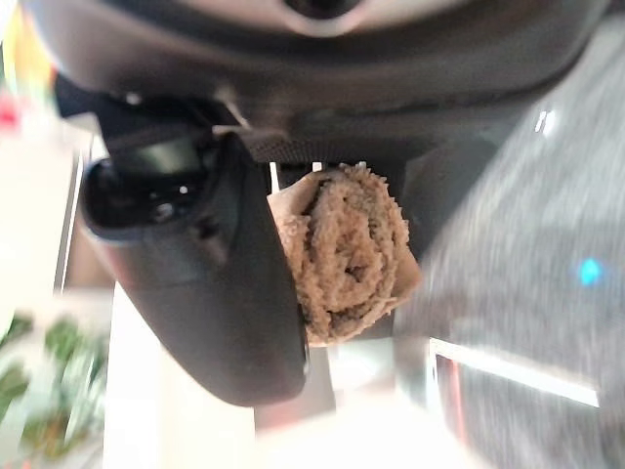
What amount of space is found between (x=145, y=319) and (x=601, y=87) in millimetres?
210

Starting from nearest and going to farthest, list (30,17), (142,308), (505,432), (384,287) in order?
(30,17) → (142,308) → (384,287) → (505,432)

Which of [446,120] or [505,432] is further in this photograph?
[505,432]

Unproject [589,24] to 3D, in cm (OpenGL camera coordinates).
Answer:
(4.4, 3.4, -4.5)

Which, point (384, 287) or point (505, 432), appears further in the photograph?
point (505, 432)

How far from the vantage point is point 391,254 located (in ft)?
0.281

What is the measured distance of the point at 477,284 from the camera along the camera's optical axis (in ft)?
0.610

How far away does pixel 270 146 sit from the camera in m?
0.068

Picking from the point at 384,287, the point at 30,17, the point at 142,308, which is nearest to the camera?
the point at 30,17

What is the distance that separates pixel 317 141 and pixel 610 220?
15.0 cm

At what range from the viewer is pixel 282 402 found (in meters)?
0.091

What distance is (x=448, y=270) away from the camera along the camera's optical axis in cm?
20.0

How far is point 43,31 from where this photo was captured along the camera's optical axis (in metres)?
0.041

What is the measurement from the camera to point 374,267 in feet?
0.276

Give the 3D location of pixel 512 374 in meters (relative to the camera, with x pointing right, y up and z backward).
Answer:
(0.115, -0.075, -0.167)

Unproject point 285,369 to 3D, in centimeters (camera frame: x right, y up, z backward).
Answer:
(-0.7, -3.6, -8.3)

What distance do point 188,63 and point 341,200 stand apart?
47 millimetres

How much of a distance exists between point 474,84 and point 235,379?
0.279ft

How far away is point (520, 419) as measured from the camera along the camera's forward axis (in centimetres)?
16.2

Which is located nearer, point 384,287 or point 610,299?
point 384,287

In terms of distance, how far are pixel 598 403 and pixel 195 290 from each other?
0.597 ft

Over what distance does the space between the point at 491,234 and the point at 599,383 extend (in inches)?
3.40

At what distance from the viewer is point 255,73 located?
48 mm
